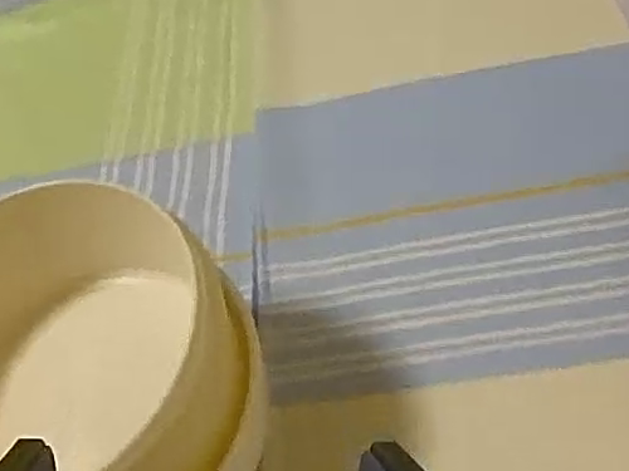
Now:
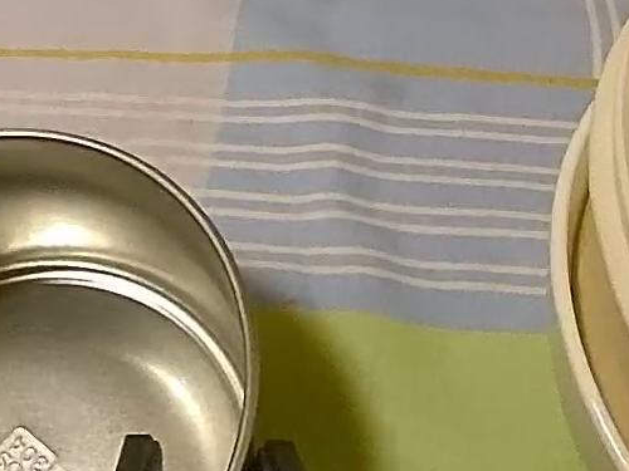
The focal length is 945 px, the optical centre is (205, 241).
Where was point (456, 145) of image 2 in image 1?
out of view
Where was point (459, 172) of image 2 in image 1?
out of view
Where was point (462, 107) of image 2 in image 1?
hidden
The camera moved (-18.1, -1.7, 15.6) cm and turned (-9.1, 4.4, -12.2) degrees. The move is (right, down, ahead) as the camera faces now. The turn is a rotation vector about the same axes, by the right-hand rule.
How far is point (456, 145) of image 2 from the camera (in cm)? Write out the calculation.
Match in image 1: out of view, so can't triangulate
Estimated depth ≈ 22.7 cm
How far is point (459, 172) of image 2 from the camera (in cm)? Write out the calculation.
Match in image 1: out of view, so can't triangulate
Estimated depth ≈ 22.3 cm
